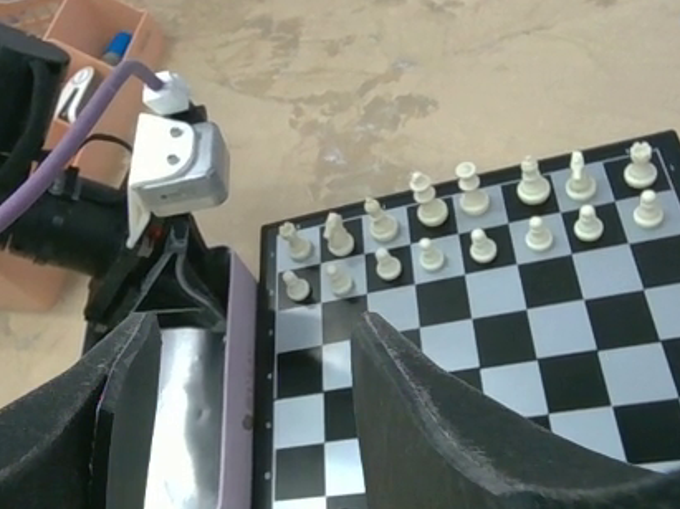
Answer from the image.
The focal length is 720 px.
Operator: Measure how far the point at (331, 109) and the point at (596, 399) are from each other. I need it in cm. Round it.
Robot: about 32 centimeters
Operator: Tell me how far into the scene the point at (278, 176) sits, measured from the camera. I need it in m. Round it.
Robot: about 0.58 meters
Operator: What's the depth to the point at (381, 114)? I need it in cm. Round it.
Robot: about 58 centimeters
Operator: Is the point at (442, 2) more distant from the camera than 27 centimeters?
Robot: yes
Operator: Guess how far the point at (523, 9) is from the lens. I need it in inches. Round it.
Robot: about 23 inches
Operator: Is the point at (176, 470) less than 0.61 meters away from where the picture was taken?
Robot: yes
